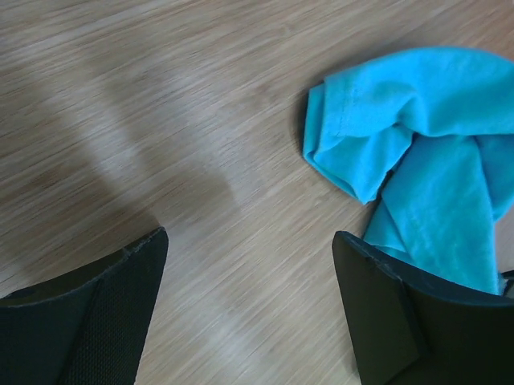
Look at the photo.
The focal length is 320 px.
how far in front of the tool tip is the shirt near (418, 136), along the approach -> roughly 10.3 cm
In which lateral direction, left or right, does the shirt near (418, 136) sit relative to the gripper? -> right
